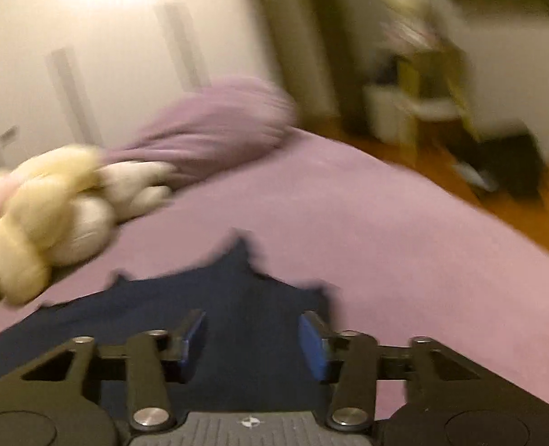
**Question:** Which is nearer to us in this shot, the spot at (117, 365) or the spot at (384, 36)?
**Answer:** the spot at (117, 365)

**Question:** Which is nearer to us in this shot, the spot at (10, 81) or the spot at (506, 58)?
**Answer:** the spot at (506, 58)

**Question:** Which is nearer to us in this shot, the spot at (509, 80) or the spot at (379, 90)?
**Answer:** the spot at (509, 80)

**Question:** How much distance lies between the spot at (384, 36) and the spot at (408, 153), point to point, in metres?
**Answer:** roughly 1.07 m

